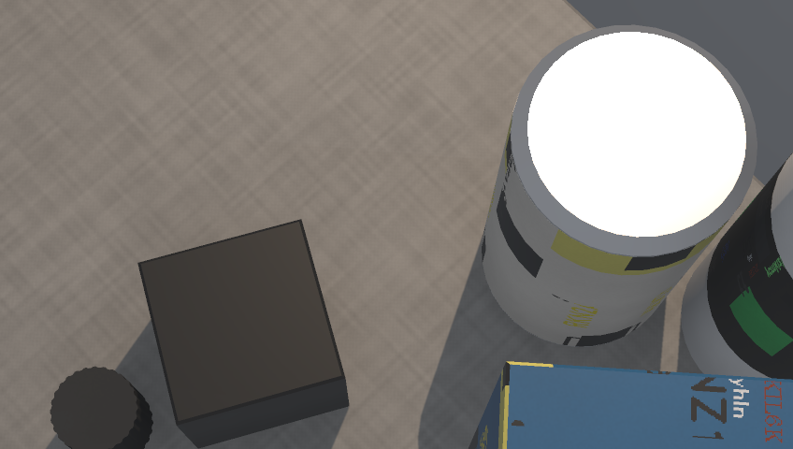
In camera coordinates, pixel x=679, y=254 has a depth of 36cm.
From the look of it, the cap at pixel x=100, y=412 is 43cm from the camera.
Measured from the camera, the closer of the block at pixel x=243, y=334 and pixel x=653, y=224 is pixel x=653, y=224.
